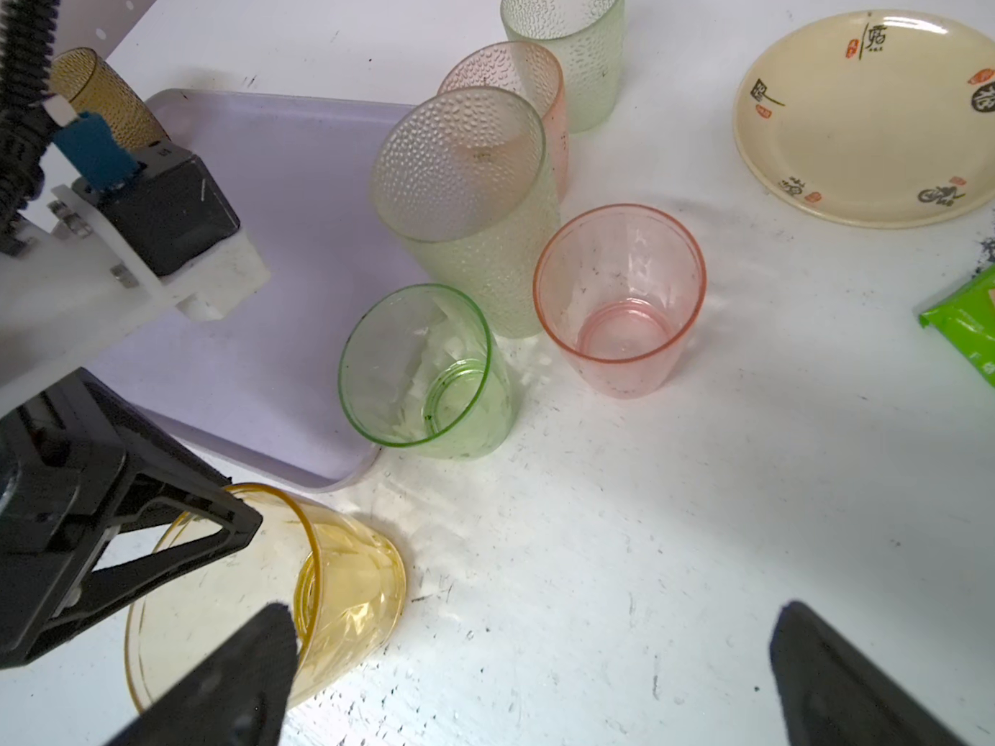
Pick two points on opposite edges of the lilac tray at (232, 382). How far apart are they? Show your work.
True span ≈ 28.7 cm
Opposite edges: (227, 457), (308, 98)
Span in the image = √((308 - 227)² + (457 - 98)²) = 368 px
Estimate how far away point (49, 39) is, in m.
0.12
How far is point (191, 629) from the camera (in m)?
0.20
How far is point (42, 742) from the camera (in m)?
0.27
